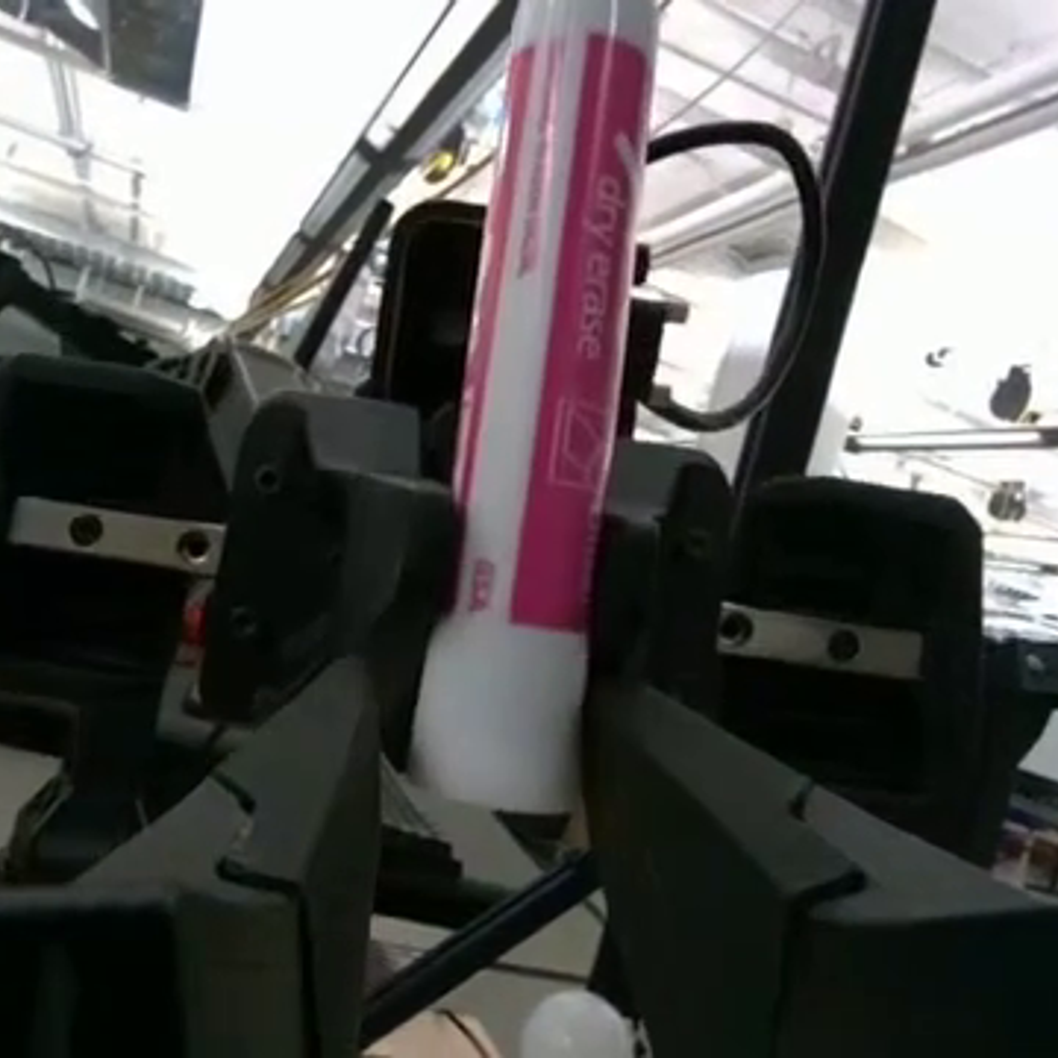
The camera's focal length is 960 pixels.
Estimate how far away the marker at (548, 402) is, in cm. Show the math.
Physical span ≈ 1.6 cm
Edge pixels: (467, 393), (615, 410)
Span in pixels = √((615 − 467)² + (410 − 393)²) = 149 px
Distance from the camera = focal length × physical span / span in pixels = 960 × 1.6 / 149 = 10.3 cm
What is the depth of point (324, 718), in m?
0.089
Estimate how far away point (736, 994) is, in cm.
6.8
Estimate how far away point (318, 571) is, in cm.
15.8
